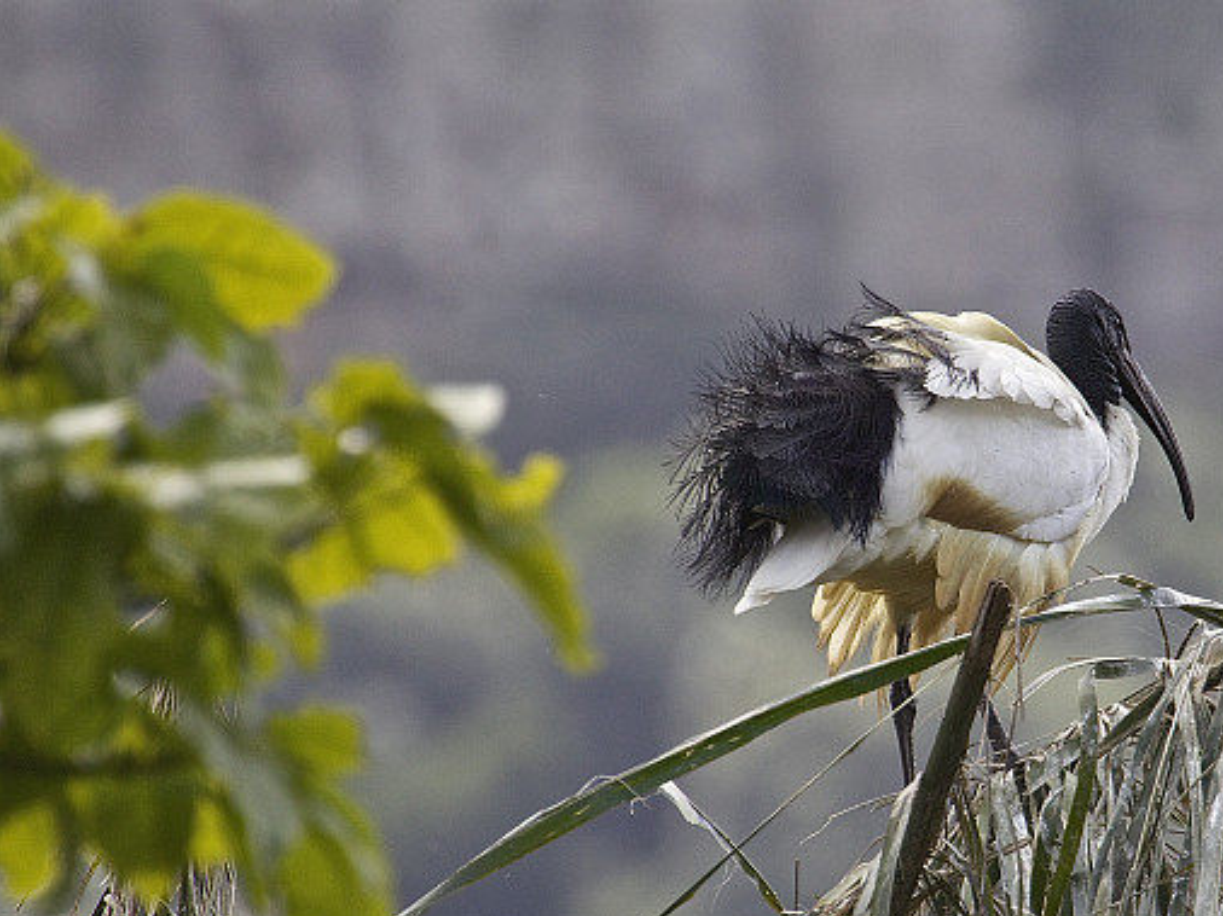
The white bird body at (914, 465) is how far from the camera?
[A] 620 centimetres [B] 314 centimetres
B
